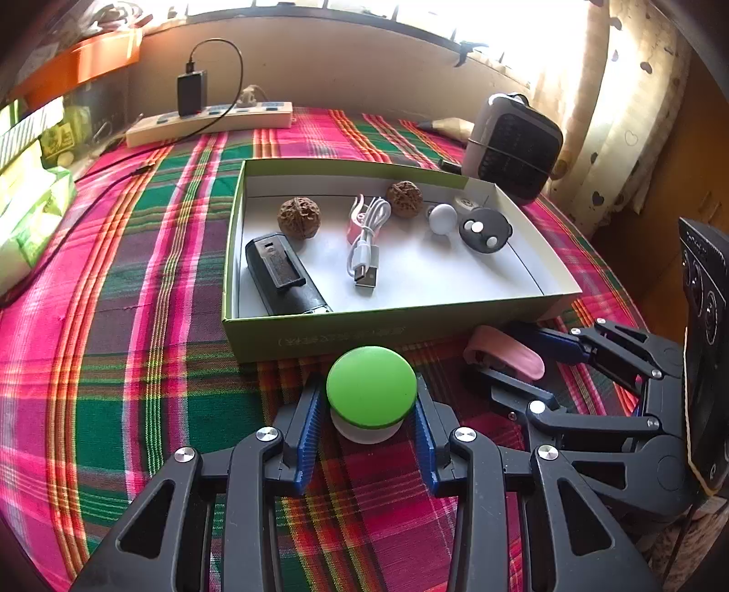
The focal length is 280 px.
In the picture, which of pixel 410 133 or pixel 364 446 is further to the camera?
pixel 410 133

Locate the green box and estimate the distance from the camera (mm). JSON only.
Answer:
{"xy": [319, 334], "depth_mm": 118}

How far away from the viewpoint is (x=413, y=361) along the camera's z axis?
0.485ft

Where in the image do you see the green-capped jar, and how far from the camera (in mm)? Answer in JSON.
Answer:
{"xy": [370, 387], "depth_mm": 100}

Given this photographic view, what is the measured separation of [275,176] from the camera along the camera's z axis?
193 millimetres

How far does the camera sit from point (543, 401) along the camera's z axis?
0.105 metres

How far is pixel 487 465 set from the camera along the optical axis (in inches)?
2.48

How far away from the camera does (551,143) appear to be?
0.239 metres

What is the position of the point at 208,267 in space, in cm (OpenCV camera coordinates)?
(-9.6, -2.6, 15.3)

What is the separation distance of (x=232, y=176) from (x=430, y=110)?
0.520 metres

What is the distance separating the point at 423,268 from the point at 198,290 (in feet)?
0.485

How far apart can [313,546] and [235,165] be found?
1.000 feet

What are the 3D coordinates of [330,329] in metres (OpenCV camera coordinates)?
(-0.014, 0.008, 0.116)

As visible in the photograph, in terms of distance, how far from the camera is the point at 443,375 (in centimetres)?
14.7

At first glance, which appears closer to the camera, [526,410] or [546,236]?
[526,410]

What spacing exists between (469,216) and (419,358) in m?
0.137

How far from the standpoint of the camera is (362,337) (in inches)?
5.08

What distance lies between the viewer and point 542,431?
3.70 inches
